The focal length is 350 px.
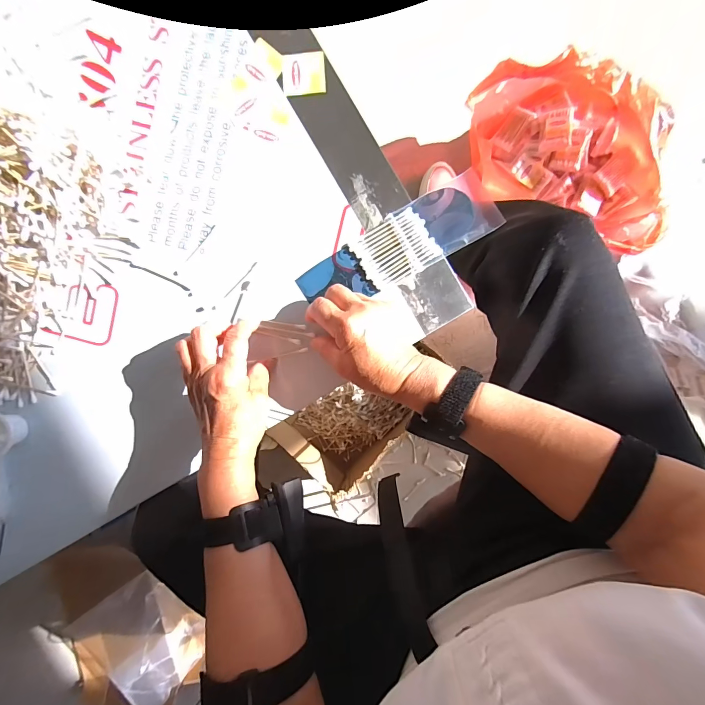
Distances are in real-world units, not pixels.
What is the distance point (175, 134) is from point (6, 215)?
185 millimetres

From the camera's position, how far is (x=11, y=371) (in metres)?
0.385

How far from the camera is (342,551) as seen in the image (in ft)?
1.369

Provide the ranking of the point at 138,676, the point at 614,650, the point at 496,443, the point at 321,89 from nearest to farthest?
the point at 614,650 → the point at 496,443 → the point at 321,89 → the point at 138,676

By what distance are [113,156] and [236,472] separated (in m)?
0.348

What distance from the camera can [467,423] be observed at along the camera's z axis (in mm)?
284

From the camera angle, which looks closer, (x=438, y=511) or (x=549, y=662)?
(x=549, y=662)

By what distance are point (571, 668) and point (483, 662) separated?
0.135 feet

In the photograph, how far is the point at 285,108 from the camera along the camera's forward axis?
1.194 feet

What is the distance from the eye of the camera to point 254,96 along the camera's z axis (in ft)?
1.194

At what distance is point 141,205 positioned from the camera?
37.8 cm

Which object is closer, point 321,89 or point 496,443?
point 496,443

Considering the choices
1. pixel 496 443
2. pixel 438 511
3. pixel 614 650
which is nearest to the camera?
pixel 614 650

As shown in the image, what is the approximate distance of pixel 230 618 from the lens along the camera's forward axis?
0.257 m

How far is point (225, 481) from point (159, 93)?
0.407m

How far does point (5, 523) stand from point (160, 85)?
534mm

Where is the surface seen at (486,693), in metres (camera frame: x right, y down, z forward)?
(0.062, 0.158, 0.159)

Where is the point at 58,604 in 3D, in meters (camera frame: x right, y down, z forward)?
(-0.822, 0.705, 0.942)

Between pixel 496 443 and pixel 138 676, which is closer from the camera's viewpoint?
pixel 496 443

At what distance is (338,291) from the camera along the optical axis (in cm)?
33.2

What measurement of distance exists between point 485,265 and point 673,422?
0.766 feet

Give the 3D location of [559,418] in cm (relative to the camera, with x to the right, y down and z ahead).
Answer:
(15.4, 4.9, 26.0)

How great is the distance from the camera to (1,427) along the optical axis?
375 mm
